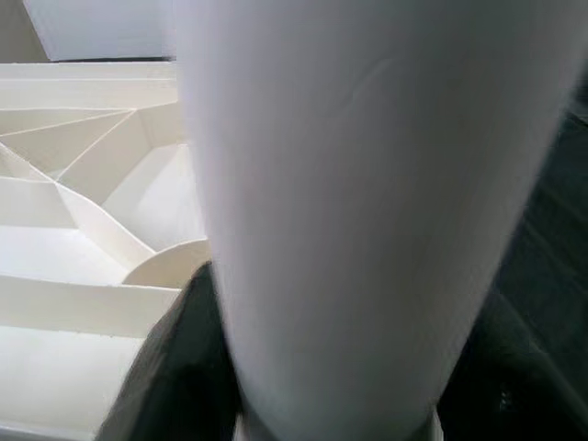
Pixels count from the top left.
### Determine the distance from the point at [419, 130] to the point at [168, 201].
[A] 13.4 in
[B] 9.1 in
[B] 9.1 in

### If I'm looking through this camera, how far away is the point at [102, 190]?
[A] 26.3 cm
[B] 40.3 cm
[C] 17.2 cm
[A] 26.3 cm

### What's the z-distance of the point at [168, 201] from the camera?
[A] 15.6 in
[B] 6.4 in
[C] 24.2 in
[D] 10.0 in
[D] 10.0 in

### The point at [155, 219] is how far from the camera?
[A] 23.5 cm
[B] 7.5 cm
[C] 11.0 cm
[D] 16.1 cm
[A] 23.5 cm

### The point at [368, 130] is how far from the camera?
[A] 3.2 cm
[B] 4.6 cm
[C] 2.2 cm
[B] 4.6 cm

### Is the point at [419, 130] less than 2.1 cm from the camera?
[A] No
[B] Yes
[A] No

